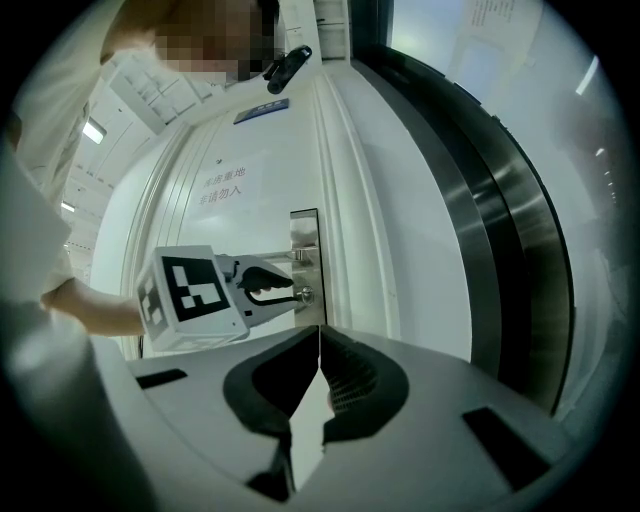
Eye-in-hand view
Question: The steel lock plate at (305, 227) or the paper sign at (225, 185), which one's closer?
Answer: The steel lock plate is closest.

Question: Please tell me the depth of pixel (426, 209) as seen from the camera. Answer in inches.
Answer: 12.2 in from the camera.

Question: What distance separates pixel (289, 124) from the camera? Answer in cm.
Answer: Estimated at 47.9 cm.

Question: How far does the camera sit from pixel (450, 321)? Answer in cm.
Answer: Looks like 24.2 cm.

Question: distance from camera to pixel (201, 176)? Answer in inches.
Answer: Roughly 19.0 in.

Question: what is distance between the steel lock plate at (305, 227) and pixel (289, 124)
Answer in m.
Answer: They're about 0.472 m apart.

